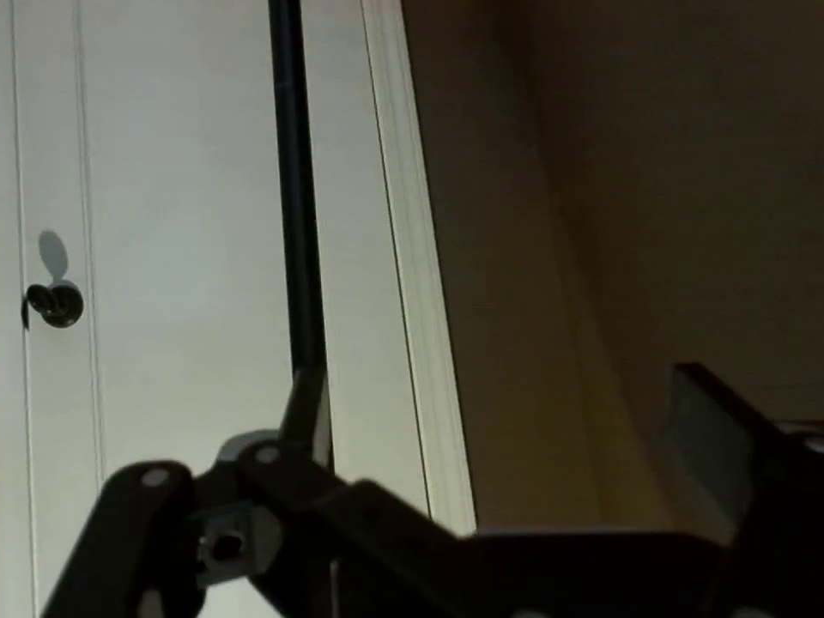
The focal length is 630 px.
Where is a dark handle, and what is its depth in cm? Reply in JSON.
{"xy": [53, 301], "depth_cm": 97.9}
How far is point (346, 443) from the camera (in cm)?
92.7
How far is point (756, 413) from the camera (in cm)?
12.9
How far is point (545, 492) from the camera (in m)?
0.907
